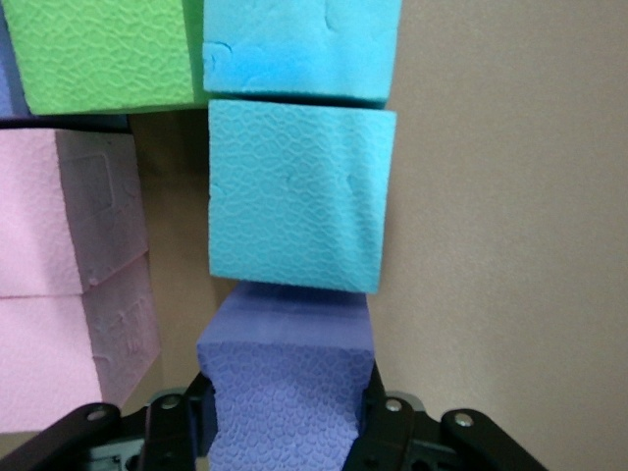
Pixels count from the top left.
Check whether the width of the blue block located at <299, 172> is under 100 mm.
Yes
